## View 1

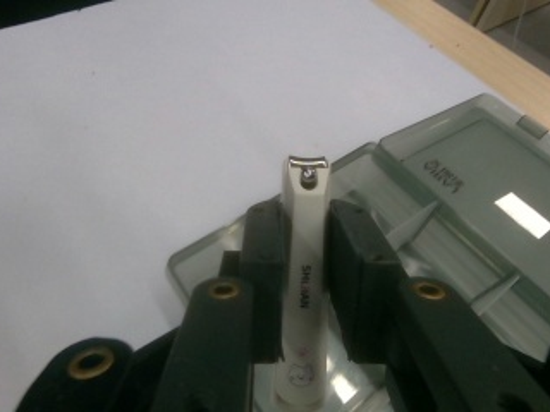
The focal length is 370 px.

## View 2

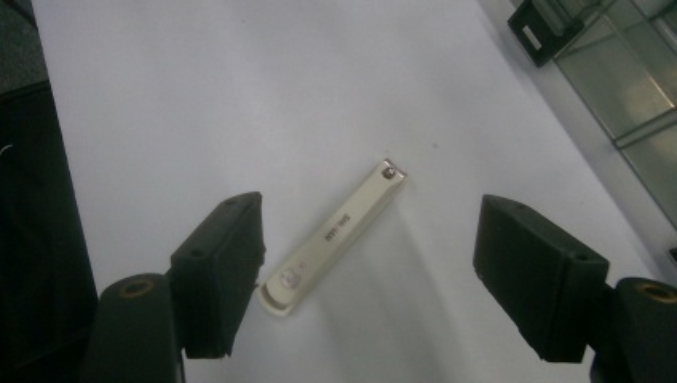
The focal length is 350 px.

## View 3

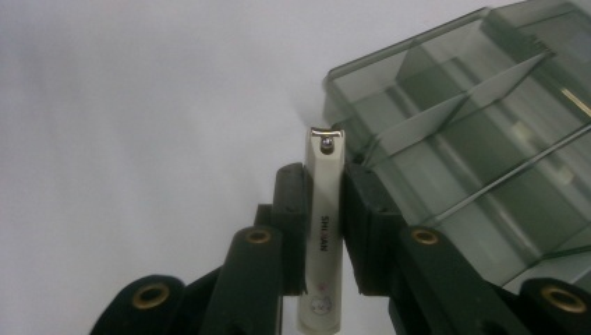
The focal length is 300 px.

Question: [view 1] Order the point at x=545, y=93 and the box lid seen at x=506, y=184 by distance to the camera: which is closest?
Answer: the box lid seen at x=506, y=184

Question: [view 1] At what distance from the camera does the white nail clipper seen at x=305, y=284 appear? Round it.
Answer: roughly 9 centimeters

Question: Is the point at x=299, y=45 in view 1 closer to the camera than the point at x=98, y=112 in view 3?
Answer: no

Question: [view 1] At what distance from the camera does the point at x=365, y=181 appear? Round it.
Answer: roughly 21 centimeters

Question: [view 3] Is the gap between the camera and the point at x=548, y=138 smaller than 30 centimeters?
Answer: yes

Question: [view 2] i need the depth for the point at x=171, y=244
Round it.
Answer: roughly 13 centimeters

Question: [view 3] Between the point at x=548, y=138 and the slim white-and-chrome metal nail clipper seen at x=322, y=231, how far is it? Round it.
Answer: roughly 20 centimeters

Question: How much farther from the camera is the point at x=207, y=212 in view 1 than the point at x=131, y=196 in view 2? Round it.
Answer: 9 centimeters

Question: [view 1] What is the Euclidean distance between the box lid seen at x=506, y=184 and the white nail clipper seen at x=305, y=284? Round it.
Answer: roughly 22 centimeters

